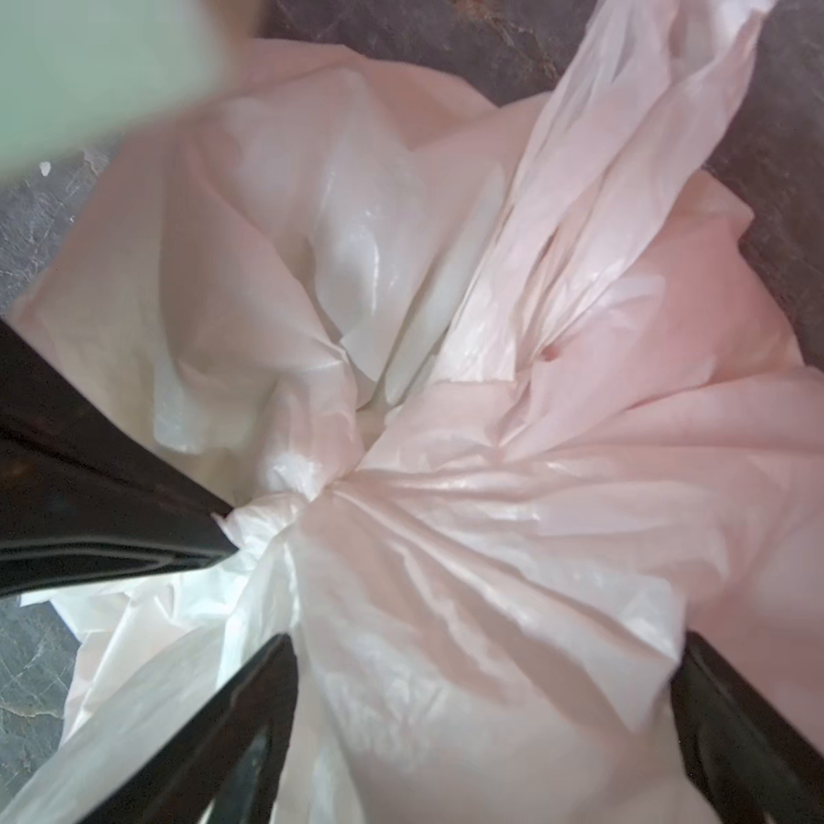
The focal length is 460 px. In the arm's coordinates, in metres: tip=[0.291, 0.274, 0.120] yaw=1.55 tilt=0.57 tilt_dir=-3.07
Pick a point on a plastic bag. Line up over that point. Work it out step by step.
Plastic bag: at (522, 542)
Where the gripper would land: (485, 552)
Offset right in the image: about 0.011 m
Offset up in the image: about 0.023 m
Image right, in the arm's axes = (cos(yaw), sin(yaw)) = (cos(1.55), sin(1.55)) = (0.021, 1.000)
Image up, in the arm's axes = (-sin(yaw), cos(yaw)) = (-1.000, 0.021)
Move = offset right * image right + offset up * image up = 0.011 * (0.021, 1.000) + 0.023 * (-1.000, 0.021) = (-0.023, 0.011) m
New position = tip + move = (0.291, 0.274) + (-0.023, 0.011) = (0.268, 0.285) m
Length of the move = sqrt((-0.023)^2 + 0.011^2) = 0.025 m
Lined up before moving (within 0.02 m)? 0.025 >= 0.02, so no
